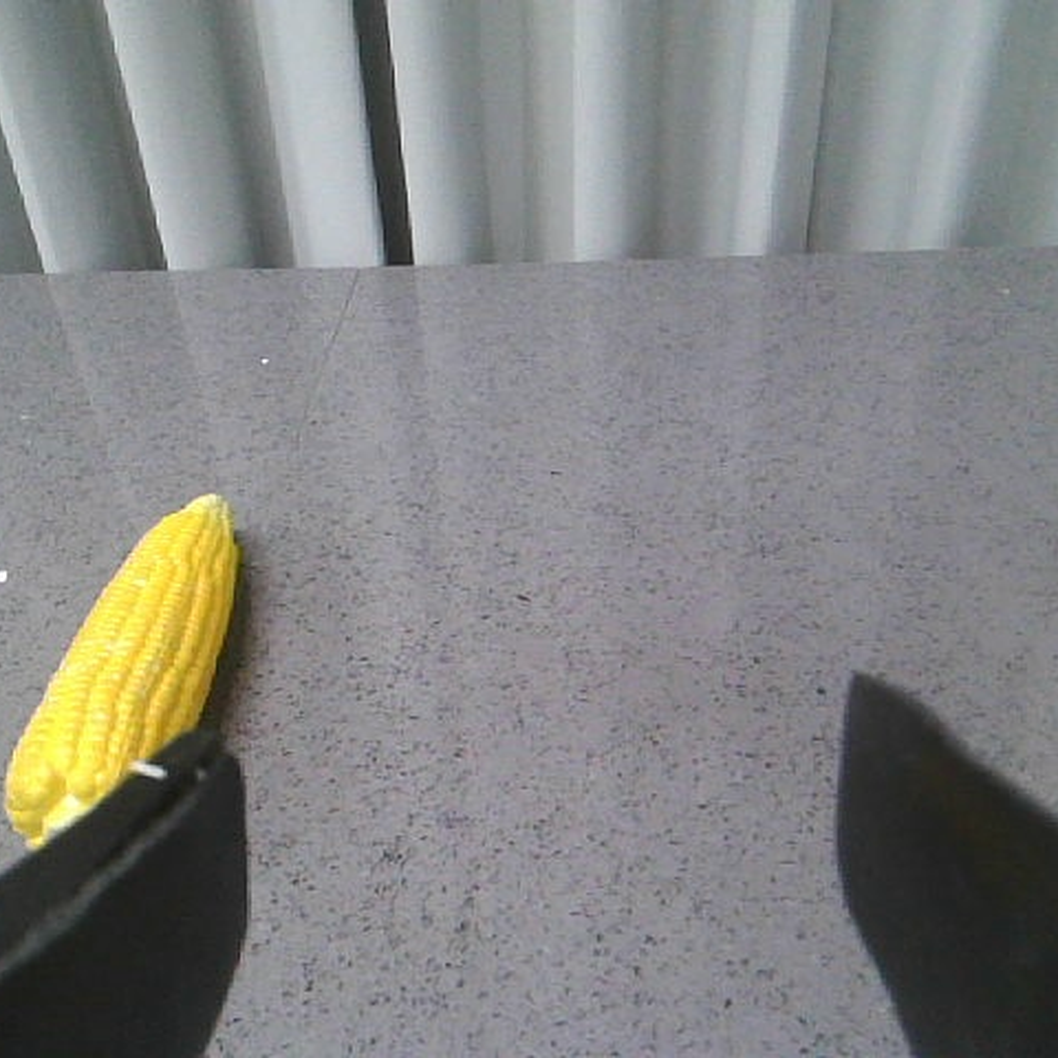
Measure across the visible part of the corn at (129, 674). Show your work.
Physical size ≈ 4.8 cm
Edge pixels: (74, 643), (199, 713)
Apparent size = √((199 - 74)² + (713 - 643)²) = 143 px
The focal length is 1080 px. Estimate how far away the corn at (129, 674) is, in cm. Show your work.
Depth = focal length · physical size / apparent size = 1080 · 4.8 / 143 = 36.3 cm
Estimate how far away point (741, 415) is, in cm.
57.1
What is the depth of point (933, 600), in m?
0.446
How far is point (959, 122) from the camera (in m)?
0.705
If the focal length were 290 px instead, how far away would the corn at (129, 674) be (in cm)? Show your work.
Depth = focal length · physical size / apparent size = 290 · 4.8 / 143 = 9.7 cm
